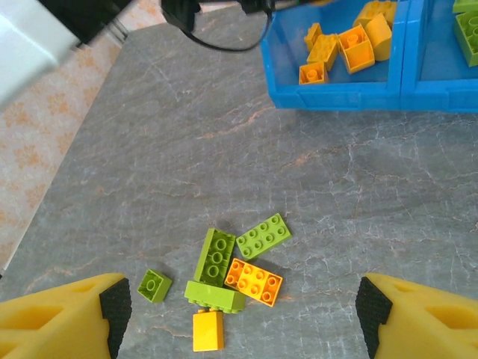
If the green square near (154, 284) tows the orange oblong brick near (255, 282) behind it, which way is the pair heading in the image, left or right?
Left.
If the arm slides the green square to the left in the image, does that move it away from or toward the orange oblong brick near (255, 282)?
Away from.
